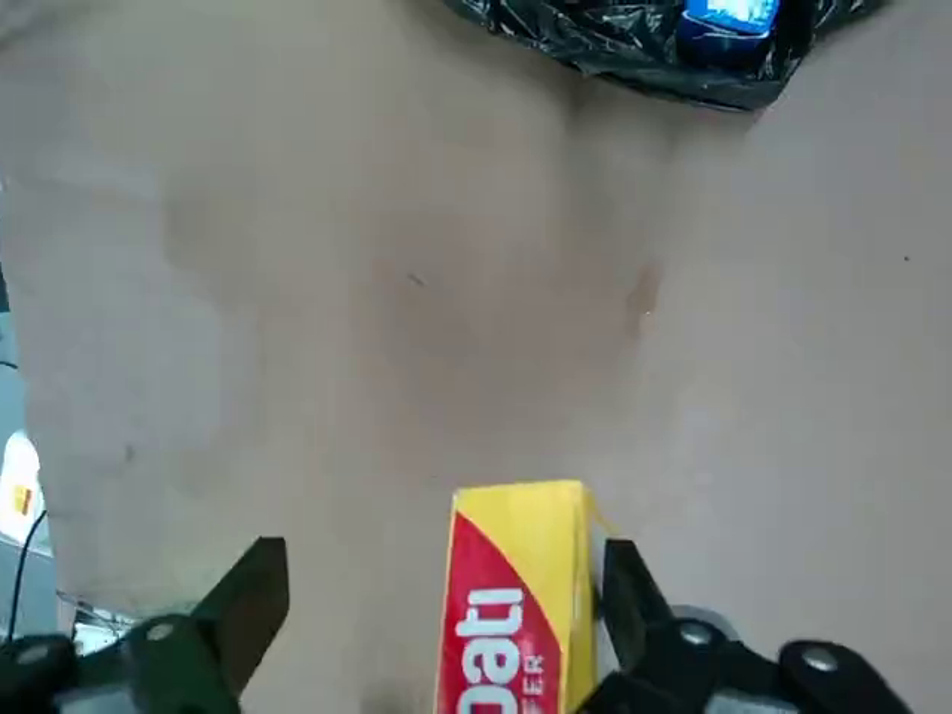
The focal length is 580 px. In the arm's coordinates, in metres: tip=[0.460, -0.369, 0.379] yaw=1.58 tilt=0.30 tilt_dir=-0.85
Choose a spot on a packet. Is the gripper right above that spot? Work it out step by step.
Packet: pixel (513, 595)
Where the gripper would land: (575, 288)
Offset right in the image ≈ 0.021 m, after correcting for the viewing angle (in raw pixels, the point is left of the landing spot)
Offset up in the image ≈ 0.005 m, after correcting for the viewing angle (in raw pixels, the point is below the landing spot)
Image right, in the arm's axes = (cos(yaw), sin(yaw)) = (cos(1.58), sin(1.58)) = (-0.009, 1.000)
Image up, in the arm's axes = (-sin(yaw), cos(yaw)) = (-1.000, -0.009)
Move = offset right × image right + offset up × image up = 0.021 × (-0.009, 1.000) + 0.005 × (-1.000, -0.009) = (-0.005, 0.021) m
Target = tip + move = (0.460, -0.369) + (-0.005, 0.021) = (0.455, -0.348) m
Distance to move = √((-0.005)² + 0.021²) = 0.022 m
Lined up (within 0.02 m)? 0.022 ≥ 0.02, so no
